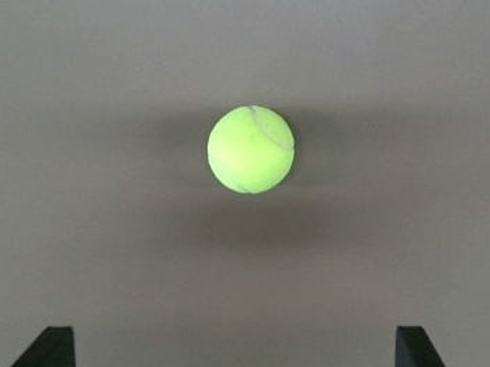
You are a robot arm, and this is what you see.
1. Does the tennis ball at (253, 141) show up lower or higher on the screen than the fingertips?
higher
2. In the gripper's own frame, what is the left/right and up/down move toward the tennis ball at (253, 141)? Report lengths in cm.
left: 0.3, up: 3.3
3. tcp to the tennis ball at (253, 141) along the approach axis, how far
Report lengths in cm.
23.7
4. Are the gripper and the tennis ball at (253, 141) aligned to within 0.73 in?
no
